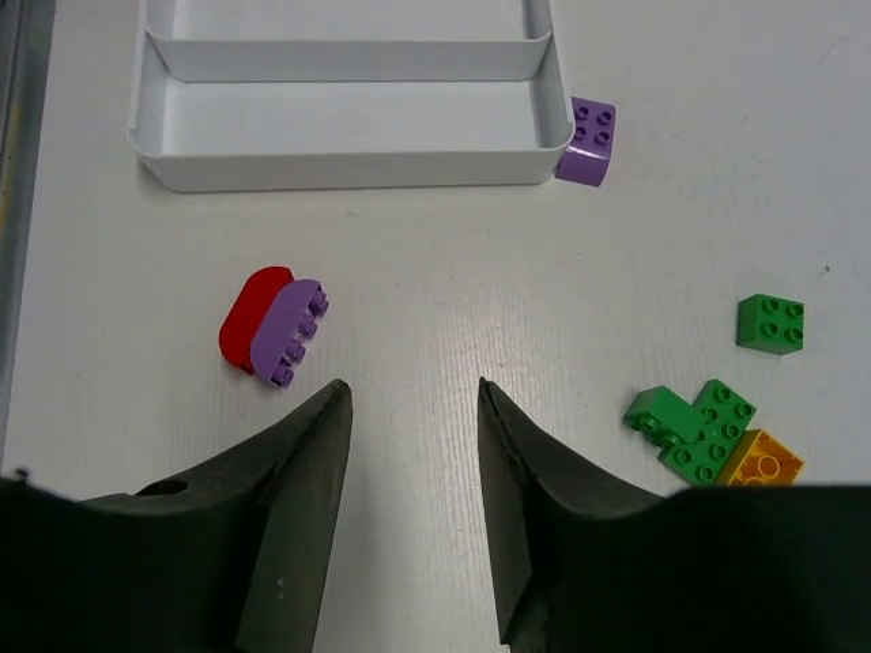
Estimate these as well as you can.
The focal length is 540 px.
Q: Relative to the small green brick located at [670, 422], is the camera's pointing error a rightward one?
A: no
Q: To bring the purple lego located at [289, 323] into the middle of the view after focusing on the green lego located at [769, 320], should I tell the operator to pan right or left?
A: left
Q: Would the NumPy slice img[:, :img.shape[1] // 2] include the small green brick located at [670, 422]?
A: no
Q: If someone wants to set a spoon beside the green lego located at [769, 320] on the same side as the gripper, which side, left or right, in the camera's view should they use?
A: left
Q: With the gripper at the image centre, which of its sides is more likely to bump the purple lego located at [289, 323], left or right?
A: left
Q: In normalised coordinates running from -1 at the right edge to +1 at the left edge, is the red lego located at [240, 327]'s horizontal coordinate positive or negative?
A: positive
